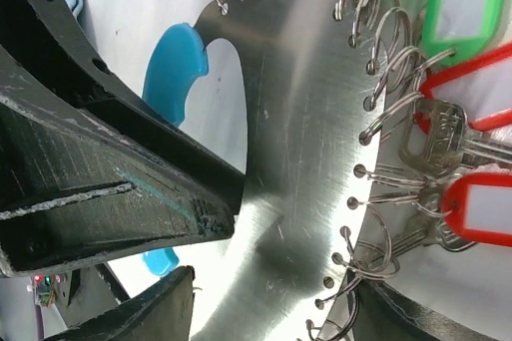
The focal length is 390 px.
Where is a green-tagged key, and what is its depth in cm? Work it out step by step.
Position in the image: (462, 15)
Edge pixels: (424, 26), (497, 26)
Apparent size = 497 - 424 = 73 px
True size ≈ 2.2 cm
Distance from the camera = focal length · true size / apparent size = 390 · 2.2 / 73 = 11.8 cm
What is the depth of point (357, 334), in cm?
13.2
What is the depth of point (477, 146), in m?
0.121
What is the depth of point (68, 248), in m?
0.140
